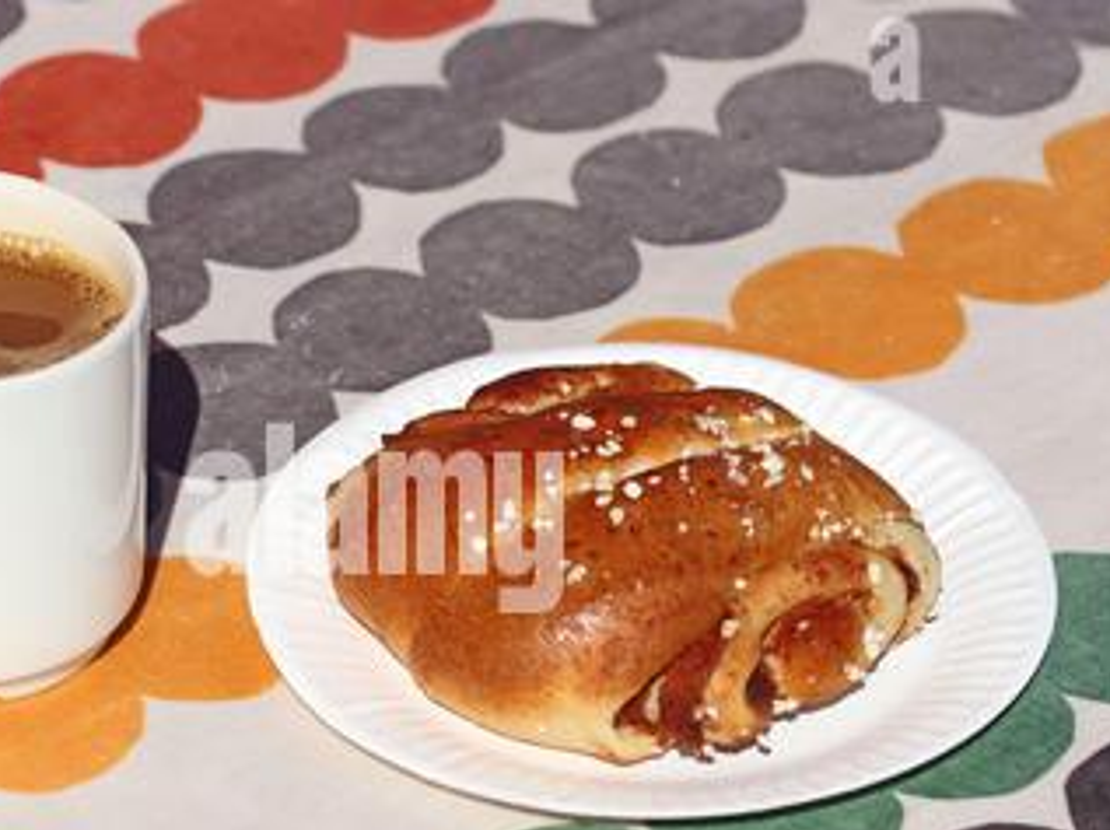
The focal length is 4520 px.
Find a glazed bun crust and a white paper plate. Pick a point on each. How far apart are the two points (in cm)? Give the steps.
Glazed bun crust: pixel (639, 569), depth: about 90.1 cm
White paper plate: pixel (677, 786), depth: about 89.6 cm
Difference across the image: about 4.4 cm
Depth difference = 90.1 - 89.6 = 0.5 cm
Distance = sqrt(difference across the image^2 + depth difference^2) = sqrt(4.4^2 + 0.5^2) = 4.4 cm
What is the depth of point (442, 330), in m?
1.048
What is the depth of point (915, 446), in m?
0.983
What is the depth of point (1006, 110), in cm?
113.3
